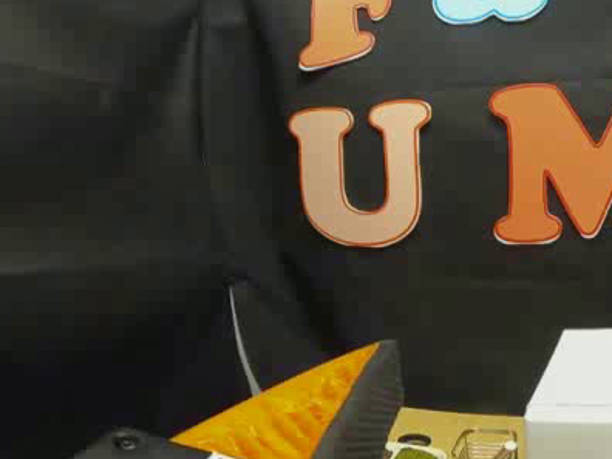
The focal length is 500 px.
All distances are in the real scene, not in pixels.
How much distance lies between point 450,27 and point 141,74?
65.9 cm

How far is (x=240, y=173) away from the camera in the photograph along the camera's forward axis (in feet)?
3.632

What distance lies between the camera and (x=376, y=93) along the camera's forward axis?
2.981 ft

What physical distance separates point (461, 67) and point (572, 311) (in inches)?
21.21

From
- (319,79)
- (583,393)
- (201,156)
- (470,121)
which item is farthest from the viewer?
(201,156)

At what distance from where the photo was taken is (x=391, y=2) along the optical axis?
89.0 centimetres

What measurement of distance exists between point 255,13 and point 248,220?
0.538 metres

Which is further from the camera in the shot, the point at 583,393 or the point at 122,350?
the point at 122,350

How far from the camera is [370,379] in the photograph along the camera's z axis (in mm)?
141

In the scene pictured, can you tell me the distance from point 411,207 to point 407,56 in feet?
1.075

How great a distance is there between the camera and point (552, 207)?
0.746m

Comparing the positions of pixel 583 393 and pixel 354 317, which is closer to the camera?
pixel 583 393

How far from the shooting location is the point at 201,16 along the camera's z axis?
1.147m

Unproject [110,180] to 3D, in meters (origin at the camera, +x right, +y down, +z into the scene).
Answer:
(-0.388, -0.084, 0.913)

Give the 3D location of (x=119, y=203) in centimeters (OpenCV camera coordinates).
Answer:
(-37.0, -3.8, 92.6)

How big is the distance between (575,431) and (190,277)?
2.795ft

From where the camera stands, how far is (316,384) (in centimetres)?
14.0

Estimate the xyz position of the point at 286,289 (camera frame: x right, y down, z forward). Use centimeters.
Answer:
(-4.9, 15.3, 112.0)

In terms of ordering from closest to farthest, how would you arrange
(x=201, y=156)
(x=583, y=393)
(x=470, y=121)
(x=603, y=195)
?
(x=583, y=393) < (x=603, y=195) < (x=470, y=121) < (x=201, y=156)

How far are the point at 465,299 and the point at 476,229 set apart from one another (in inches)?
5.85

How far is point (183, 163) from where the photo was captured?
3.513 feet

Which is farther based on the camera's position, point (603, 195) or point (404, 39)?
point (404, 39)

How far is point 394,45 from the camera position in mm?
886
